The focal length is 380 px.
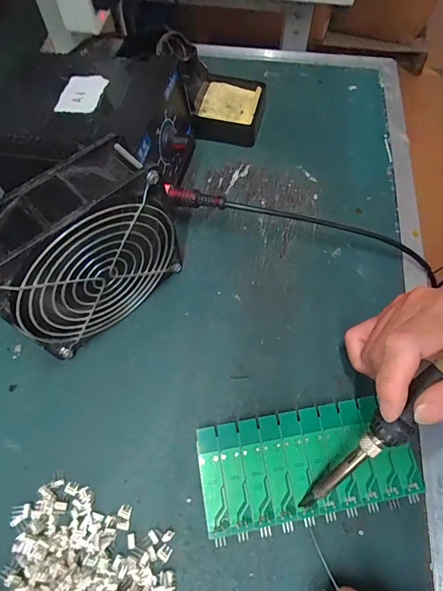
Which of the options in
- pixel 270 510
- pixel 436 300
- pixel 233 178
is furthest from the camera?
pixel 233 178

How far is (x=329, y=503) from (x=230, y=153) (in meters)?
0.314

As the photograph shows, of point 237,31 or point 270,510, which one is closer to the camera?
point 270,510

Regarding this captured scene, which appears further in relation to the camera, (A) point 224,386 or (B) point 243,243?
(B) point 243,243

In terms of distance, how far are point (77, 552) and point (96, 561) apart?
0.043 feet

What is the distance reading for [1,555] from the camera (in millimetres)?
239

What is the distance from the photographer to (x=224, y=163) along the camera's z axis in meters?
0.379

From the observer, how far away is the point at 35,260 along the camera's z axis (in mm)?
207

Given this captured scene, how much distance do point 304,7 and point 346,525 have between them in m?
0.650

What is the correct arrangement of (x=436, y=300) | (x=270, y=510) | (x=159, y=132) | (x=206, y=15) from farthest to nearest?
1. (x=206, y=15)
2. (x=159, y=132)
3. (x=270, y=510)
4. (x=436, y=300)

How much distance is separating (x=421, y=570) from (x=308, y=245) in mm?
239

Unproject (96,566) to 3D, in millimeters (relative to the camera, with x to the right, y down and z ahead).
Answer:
(-73, 158, 232)

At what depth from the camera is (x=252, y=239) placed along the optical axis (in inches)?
13.34

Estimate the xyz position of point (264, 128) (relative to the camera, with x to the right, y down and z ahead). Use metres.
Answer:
(0.045, -0.174, 0.392)

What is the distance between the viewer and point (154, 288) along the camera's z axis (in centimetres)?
31.7

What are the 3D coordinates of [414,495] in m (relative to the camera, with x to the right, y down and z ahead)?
(0.126, 0.130, 0.247)

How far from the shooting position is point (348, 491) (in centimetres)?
24.6

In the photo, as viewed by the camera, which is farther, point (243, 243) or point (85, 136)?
point (243, 243)

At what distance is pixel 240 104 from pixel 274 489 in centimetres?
35.1

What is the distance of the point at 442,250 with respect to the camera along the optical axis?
121.6cm

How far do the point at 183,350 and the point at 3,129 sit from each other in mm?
211

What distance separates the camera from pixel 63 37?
426 mm

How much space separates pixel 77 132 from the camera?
11.06 inches
